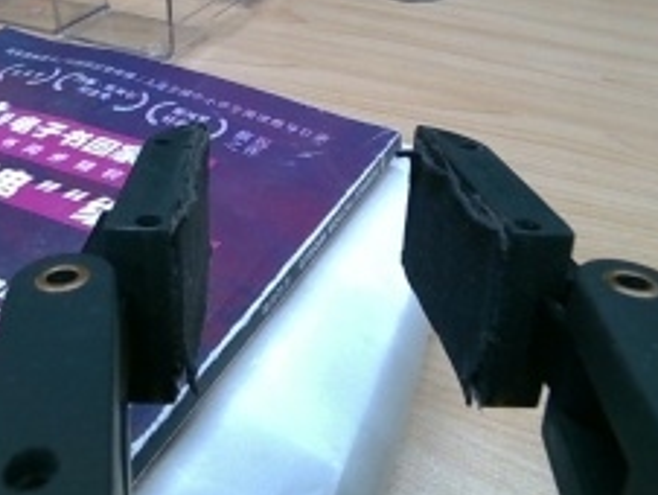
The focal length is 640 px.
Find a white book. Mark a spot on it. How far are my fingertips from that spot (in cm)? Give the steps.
Where the fingertips would meet: at (308, 193), depth ≈ 11.2 cm
White book: at (327, 388), depth ≈ 13.5 cm
Forward = object depth − fingertip depth = 13.5 − 11.2 = 2.3 cm
Right of the fingertips ≈ 0.6 cm
Down from the fingertips ≈ 4.3 cm
Distance = √(forward² + right² + down²) = √(2.3² + 0.6² + 4.3²) = 4.9 cm
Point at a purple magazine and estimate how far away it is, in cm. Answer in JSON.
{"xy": [4, 187], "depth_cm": 17.9}
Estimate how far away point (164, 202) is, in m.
0.080
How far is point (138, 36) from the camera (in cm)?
37.5
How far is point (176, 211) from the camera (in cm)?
7.9
